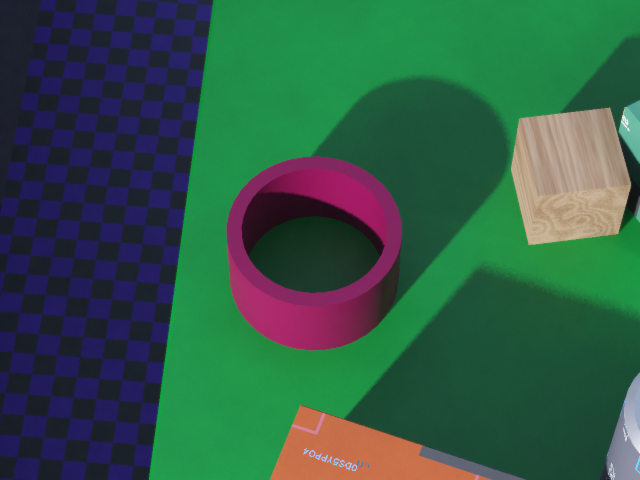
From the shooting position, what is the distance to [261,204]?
100.7cm

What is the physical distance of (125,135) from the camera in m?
2.169

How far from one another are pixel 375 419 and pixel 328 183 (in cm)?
13.1

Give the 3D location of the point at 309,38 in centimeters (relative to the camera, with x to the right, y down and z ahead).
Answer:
(-0.6, -11.9, 110.6)

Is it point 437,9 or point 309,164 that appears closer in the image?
point 309,164

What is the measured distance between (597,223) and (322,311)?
168mm

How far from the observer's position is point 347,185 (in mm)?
1006

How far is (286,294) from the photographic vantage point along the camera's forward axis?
961 mm

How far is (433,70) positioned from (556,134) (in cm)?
11.2

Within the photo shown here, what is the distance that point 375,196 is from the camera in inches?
39.05

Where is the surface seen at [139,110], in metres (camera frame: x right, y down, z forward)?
(-0.210, -0.151, 2.187)

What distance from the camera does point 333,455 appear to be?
0.887m

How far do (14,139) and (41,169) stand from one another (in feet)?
0.176

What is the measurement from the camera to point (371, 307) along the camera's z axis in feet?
3.220

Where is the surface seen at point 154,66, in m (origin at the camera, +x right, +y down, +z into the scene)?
(-0.196, -0.205, 2.220)

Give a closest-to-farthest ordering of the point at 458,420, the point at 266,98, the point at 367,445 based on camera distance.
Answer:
the point at 367,445 < the point at 458,420 < the point at 266,98

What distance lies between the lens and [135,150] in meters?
2.158

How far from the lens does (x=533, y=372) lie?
3.255 feet

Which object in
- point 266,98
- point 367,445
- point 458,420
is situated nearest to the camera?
point 367,445

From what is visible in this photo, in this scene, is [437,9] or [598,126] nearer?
[598,126]

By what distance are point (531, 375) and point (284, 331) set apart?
132 mm

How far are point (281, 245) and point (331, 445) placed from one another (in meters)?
0.173

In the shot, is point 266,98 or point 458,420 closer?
point 458,420
